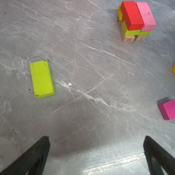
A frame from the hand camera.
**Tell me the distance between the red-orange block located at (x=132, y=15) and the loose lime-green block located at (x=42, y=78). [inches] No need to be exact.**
8 in

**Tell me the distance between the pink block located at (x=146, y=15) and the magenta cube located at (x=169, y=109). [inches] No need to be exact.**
7 in

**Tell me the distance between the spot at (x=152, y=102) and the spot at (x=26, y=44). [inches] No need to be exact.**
11 in

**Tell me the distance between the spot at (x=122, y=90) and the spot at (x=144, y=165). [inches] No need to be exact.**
5 in

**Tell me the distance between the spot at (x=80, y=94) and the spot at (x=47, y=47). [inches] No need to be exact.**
5 in

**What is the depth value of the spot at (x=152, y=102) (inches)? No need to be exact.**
8 in

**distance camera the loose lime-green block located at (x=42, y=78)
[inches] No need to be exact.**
7 in

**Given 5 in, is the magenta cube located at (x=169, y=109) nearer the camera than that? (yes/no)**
no

